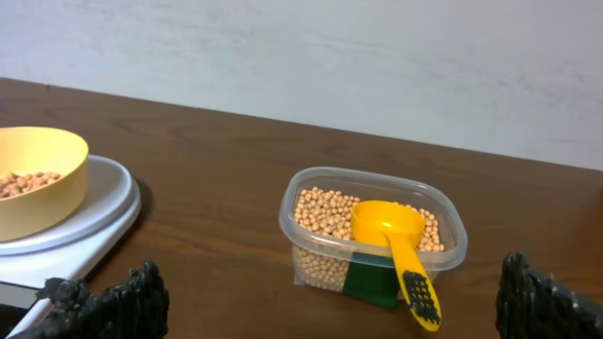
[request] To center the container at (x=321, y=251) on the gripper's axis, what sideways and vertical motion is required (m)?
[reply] Left by 0.004 m, then down by 0.086 m
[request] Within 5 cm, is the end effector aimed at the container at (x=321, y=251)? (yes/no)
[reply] No
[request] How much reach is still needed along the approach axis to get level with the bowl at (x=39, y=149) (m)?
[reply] 0.221 m
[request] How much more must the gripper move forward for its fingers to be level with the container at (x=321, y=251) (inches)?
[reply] 5.4 in
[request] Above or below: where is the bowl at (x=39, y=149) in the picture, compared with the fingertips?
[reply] Above
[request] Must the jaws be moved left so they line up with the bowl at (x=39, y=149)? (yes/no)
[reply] Yes
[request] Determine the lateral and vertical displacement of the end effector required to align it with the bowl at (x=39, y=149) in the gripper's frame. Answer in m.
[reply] Left by 0.271 m, then down by 0.034 m
